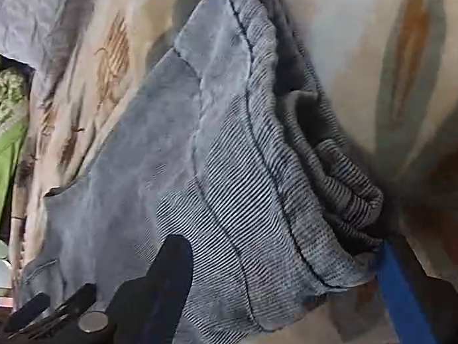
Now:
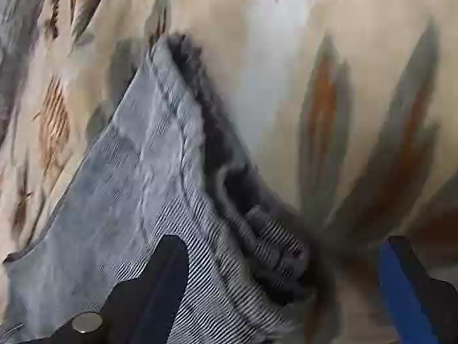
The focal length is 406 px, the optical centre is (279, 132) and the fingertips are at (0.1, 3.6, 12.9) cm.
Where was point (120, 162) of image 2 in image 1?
[178, 88]
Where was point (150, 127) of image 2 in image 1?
[215, 49]
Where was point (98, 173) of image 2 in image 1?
[153, 101]
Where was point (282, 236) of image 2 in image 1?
[355, 175]
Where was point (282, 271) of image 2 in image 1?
[351, 216]
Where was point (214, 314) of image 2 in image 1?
[268, 258]
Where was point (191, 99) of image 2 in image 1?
[265, 18]
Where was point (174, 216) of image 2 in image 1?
[233, 142]
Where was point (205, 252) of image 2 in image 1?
[266, 184]
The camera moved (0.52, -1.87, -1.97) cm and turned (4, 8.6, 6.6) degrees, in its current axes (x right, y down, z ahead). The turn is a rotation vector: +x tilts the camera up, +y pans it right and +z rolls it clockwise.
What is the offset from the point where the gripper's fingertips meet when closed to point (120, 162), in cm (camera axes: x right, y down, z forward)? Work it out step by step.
Match in image 1: (178, 88)
Lens distortion: small
Corrected for the turn = (178, 88) rotated by (-4, -8.6, -6.6) degrees = (108, 131)
Shift in y = 131 - 162 = -31 px
Pixels from centre = 131 - 132 = -1 px
Depth = (focal length * move down - pixels from centre * move ahead) / shift = (406 * (-1.87) - (-1) * (-1.97)) / (-31) = (-759.22 - 1.97) / (-31) = -761.19 / (-31) = 24.6 cm
Right of the camera: about -10.2 cm
Down from the camera: about 1.9 cm
From the fingertips = (right, down, depth) - fingertips = (-10.2, 1.9, 24.6) - (0.1, 3.6, 12.9) = (-10.3, -1.7, 11.7) cm
Between the fingers? no
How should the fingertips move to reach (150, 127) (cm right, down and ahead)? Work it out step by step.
Match in image 1: (215, 49)
Lens distortion: small
Corrected for the turn = (215, 49) rotated by (-4, -8.6, -6.6) degrees = (144, 87)
Shift in y = 87 - 127 = -40 px
Pixels from centre = 87 - 132 = -45 px
Depth = (focal length * move down - pixels from centre * move ahead) / shift = (406 * (-1.87) - (-45) * (-1.97)) / (-40) = (-759.22 - 88.65) / (-40) = -847.87 / (-40) = 21.2 cm
Right of the camera: about -7.0 cm
Down from the camera: about -0.3 cm
From the fingertips = (right, down, depth) - fingertips = (-7.0, -0.3, 21.2) - (0.1, 3.6, 12.9) = (-7.1, -3.9, 8.3) cm
Between the fingers? no
